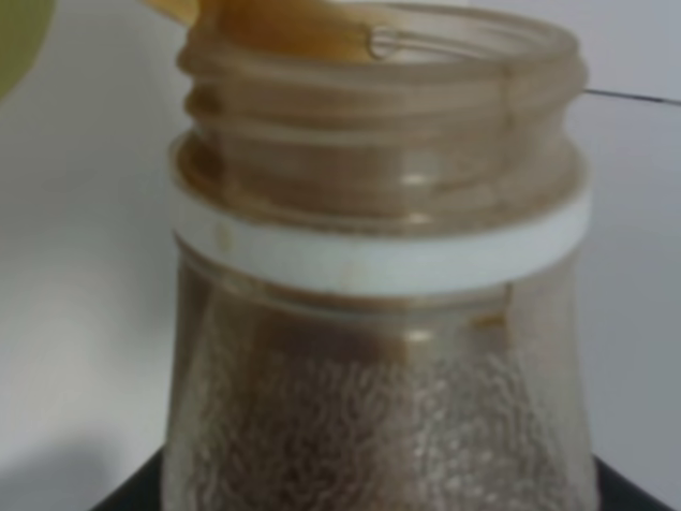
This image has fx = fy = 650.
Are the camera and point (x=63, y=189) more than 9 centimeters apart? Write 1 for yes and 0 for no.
1
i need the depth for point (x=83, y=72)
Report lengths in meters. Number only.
0.199
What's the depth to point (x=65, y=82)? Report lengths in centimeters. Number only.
19.4
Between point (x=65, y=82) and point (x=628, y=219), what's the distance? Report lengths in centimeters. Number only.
35.0
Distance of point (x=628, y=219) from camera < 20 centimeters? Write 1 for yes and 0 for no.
0
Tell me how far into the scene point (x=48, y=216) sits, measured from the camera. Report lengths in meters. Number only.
0.200
